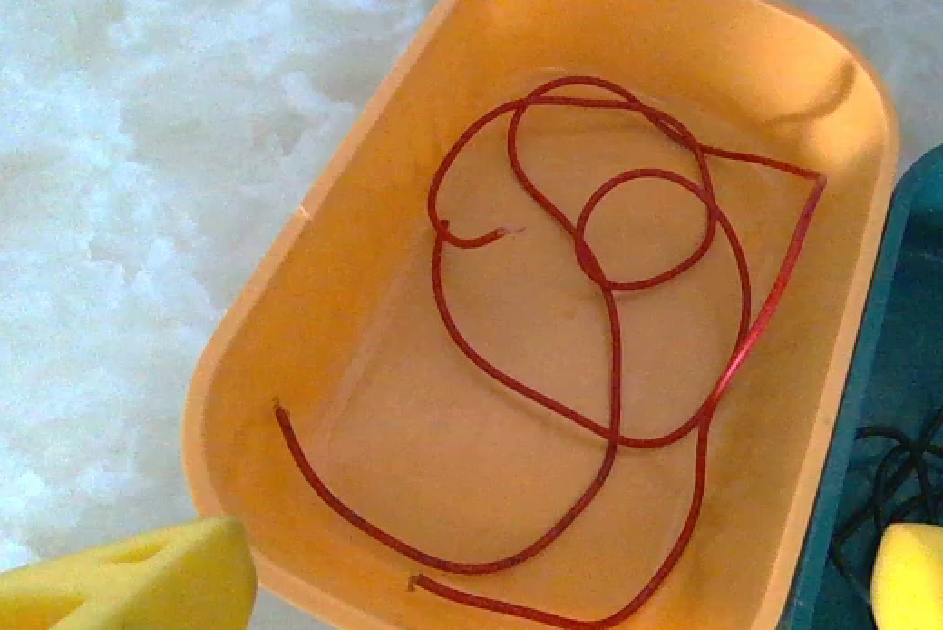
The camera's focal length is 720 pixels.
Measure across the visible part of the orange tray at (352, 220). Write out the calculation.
Physical size ≈ 16.3 cm
Edges: (310, 192), (826, 450)
Size in the image = √((826 − 310)² + (450 − 192)²) = 577 px
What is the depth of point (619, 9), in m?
0.279
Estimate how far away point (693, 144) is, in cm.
30.2
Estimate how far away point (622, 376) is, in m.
0.264
